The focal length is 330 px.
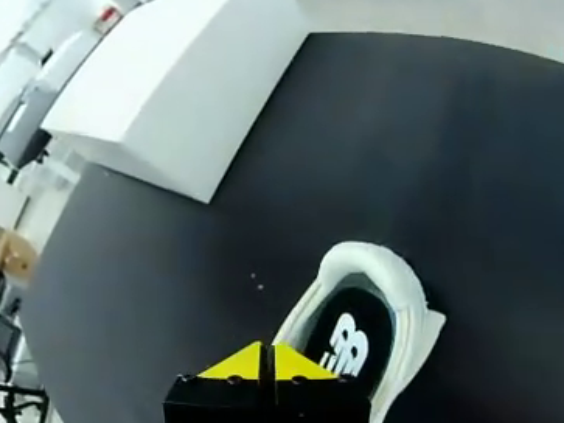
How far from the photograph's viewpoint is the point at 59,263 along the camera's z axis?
1.636ft

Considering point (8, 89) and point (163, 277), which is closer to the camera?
point (163, 277)

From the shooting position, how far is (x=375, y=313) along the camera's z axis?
6.71 inches

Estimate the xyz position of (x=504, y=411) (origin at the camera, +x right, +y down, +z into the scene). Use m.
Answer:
(0.167, 0.144, 0.168)

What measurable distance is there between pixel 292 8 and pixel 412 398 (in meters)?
0.475

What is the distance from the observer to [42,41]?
2.976 m

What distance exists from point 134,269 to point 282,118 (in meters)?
0.268

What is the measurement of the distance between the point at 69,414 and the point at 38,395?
5.542ft

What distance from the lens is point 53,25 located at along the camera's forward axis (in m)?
3.004

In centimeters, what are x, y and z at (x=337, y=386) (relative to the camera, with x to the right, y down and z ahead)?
(1.6, 4.7, 8.0)

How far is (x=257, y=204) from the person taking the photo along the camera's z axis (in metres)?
0.349

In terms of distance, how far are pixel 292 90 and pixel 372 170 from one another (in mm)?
167

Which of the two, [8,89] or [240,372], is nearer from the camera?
[240,372]

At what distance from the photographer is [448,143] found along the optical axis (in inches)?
11.06

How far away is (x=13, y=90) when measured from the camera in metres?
2.726

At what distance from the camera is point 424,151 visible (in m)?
0.289

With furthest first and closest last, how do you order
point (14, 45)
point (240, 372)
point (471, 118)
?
point (14, 45)
point (471, 118)
point (240, 372)

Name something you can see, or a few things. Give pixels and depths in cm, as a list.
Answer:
- white box [182,78]: 29.9 cm
